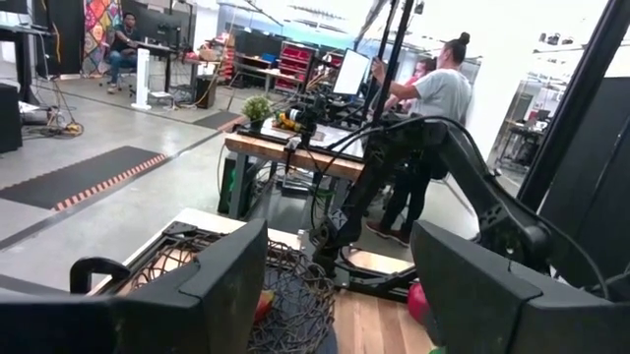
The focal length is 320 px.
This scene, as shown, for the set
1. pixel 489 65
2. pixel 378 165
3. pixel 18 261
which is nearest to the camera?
pixel 378 165

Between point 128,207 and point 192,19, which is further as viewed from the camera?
point 192,19

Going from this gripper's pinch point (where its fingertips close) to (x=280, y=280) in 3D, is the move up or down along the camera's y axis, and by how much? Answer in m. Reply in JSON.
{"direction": "down", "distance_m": 0.194}

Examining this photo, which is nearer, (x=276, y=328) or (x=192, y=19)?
(x=276, y=328)

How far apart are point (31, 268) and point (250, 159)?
127.5cm

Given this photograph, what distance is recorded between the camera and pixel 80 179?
260.9 centimetres

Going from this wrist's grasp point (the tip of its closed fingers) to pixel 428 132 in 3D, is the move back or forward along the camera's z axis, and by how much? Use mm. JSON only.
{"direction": "forward", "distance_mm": 461}

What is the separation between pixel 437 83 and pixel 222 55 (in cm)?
429.1

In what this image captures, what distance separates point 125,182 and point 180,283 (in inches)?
122.63

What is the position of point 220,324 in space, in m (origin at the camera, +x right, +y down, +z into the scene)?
(-0.020, 0.031, 0.066)

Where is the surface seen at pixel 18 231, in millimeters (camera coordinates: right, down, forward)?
(-1785, 312, 1883)

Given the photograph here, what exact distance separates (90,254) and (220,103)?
4.688m

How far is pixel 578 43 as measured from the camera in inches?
174.63

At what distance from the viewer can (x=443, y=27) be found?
15.724ft

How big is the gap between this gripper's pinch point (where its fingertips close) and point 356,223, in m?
0.581

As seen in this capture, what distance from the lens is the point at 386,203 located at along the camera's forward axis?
268.3 cm

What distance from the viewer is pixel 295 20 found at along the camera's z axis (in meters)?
5.228

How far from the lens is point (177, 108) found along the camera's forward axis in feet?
17.554

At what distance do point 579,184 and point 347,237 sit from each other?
2.890 m

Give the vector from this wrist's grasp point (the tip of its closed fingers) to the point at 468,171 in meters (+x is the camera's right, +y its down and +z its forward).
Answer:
(0.231, -0.032, 0.397)

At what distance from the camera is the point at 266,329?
54.3cm

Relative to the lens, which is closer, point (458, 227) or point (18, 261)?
point (18, 261)

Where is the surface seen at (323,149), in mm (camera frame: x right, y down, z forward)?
(35, -164, 1777)

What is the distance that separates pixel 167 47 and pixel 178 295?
594.0 cm

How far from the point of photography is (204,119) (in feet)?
16.736

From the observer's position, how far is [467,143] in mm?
515

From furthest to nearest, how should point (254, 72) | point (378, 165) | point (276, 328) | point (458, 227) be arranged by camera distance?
point (254, 72) > point (458, 227) > point (378, 165) > point (276, 328)
